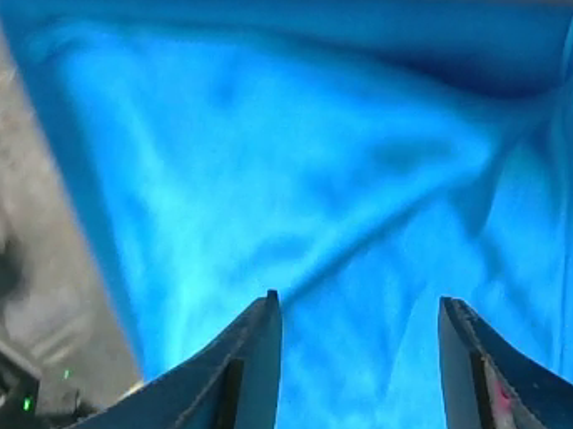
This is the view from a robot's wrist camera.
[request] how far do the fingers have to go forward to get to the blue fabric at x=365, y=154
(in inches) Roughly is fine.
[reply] Approximately 3 inches.
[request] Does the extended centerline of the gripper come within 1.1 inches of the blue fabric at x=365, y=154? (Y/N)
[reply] Y.
